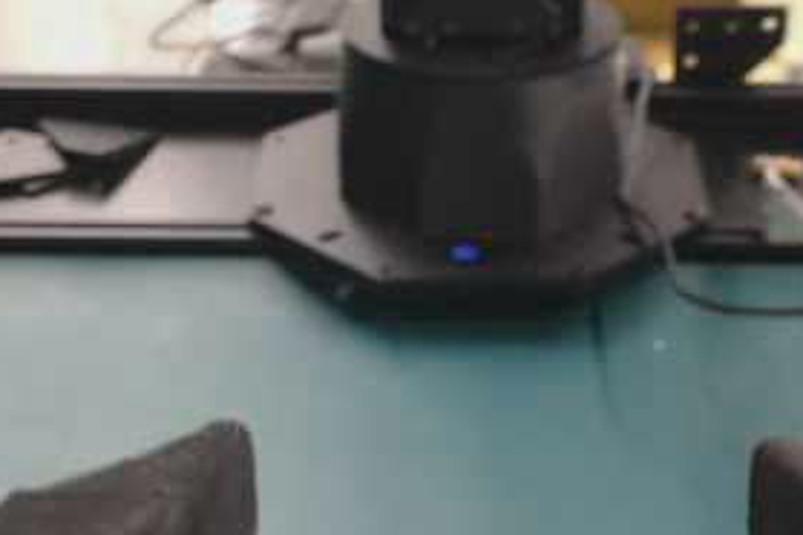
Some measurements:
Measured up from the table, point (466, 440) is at 0 millimetres.
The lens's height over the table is 384 millimetres.
